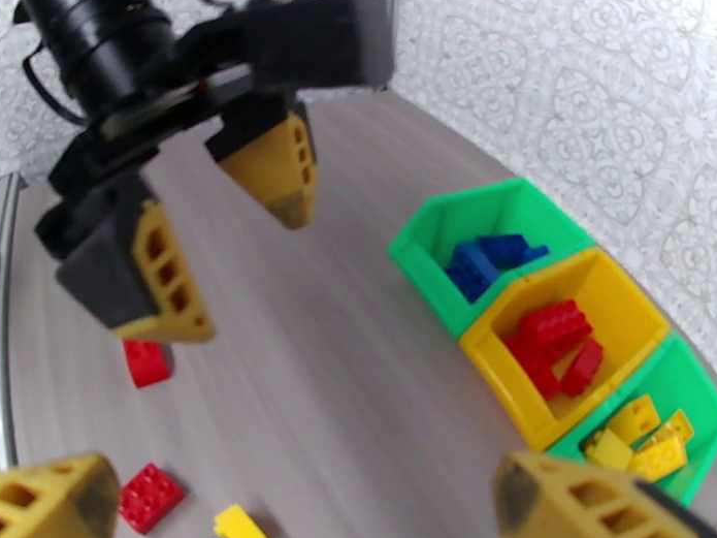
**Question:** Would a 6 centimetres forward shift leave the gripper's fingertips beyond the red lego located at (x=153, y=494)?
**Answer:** nope

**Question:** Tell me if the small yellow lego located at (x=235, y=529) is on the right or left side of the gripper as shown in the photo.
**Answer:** left

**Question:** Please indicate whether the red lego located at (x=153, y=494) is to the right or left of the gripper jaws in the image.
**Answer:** left

